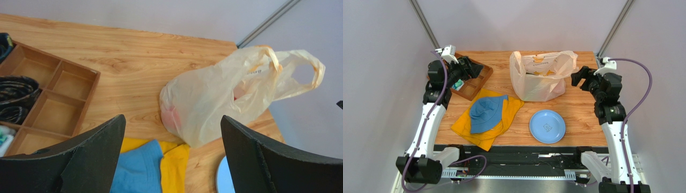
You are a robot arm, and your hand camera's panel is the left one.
Give the distance from the end effector fingertips to the bag at (x=225, y=96). Give it in centimetres. 18.9 cm
